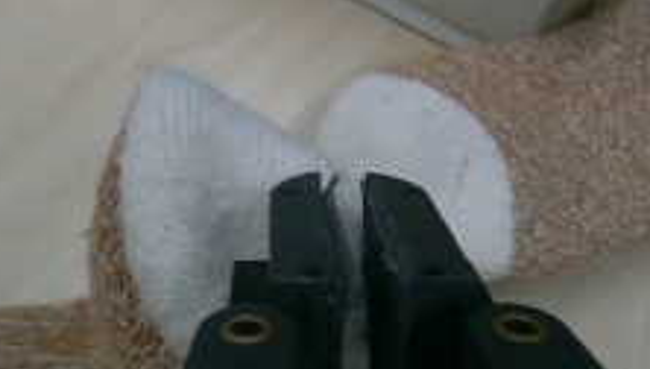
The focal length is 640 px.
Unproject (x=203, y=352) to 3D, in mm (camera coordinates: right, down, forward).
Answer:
(-13, 18, 68)

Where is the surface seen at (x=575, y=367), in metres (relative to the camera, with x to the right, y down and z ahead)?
(0.025, 0.019, 0.066)

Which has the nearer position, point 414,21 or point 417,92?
point 417,92

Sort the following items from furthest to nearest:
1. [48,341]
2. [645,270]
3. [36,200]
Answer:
1. [645,270]
2. [36,200]
3. [48,341]

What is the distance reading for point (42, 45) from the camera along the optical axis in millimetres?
233

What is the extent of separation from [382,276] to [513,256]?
98 mm

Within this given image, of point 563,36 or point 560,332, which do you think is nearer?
point 560,332

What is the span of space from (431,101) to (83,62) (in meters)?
0.129

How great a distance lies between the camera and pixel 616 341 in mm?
211

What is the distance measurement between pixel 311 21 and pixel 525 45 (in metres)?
0.085

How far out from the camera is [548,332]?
73mm

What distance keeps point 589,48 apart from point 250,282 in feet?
0.644

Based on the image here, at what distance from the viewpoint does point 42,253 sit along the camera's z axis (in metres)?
0.193

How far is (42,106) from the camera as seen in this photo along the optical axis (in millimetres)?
219

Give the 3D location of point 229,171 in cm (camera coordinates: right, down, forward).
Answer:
(-2.1, -0.3, 13.7)

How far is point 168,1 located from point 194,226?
0.159 meters

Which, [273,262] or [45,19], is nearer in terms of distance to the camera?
[273,262]

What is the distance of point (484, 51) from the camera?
0.227m

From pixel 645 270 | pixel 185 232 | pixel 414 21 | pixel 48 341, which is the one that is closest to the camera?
pixel 185 232

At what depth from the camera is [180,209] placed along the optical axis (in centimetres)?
12.6

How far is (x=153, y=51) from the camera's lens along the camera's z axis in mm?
240

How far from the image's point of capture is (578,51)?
23.8 centimetres

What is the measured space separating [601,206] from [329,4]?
0.137m
